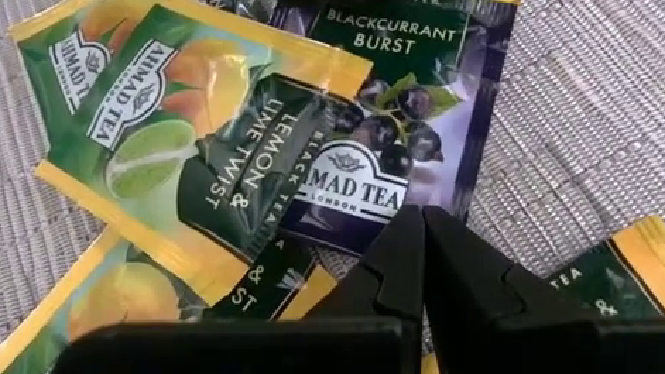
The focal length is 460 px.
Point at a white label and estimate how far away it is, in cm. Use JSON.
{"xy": [132, 100], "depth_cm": 12.1}
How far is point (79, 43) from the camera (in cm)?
13.1
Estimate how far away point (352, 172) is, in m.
0.10
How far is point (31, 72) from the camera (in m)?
0.13
